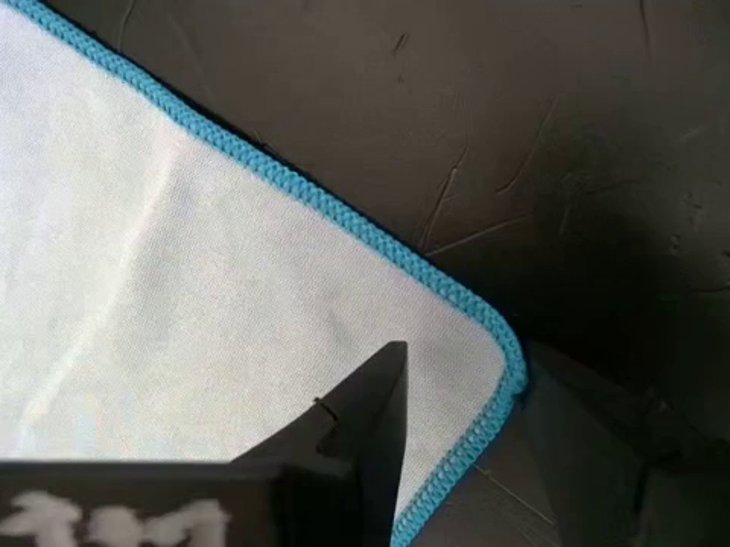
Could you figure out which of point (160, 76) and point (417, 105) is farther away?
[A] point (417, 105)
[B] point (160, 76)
[B] point (160, 76)
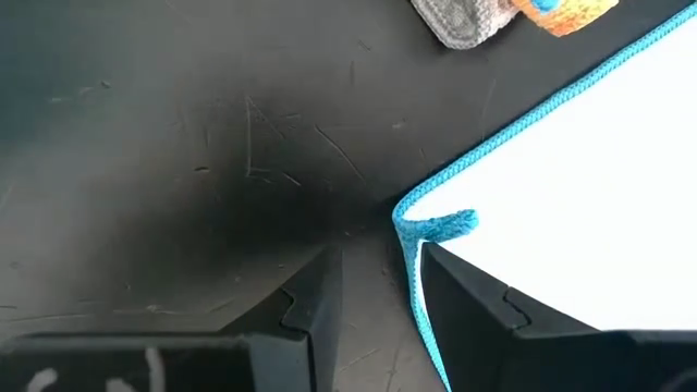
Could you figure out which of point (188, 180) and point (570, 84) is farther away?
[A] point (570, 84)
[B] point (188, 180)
[A] point (570, 84)
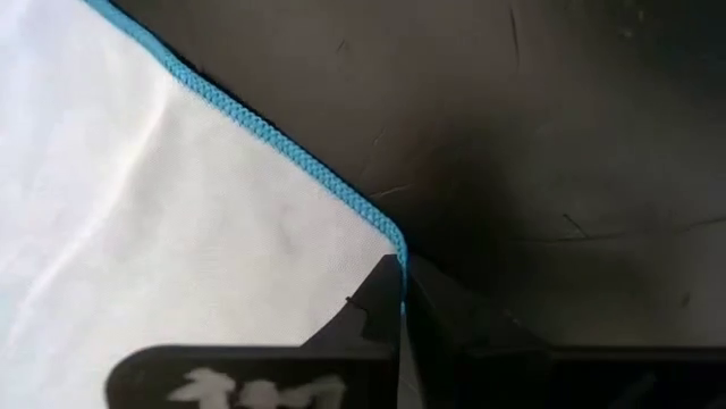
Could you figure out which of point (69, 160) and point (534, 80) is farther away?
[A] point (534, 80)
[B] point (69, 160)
[B] point (69, 160)
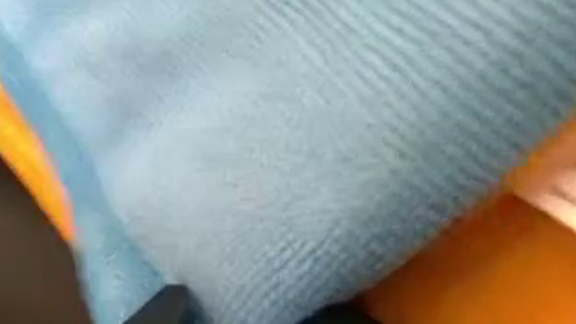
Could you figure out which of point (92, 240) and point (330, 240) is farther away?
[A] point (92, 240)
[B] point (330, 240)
[A] point (92, 240)
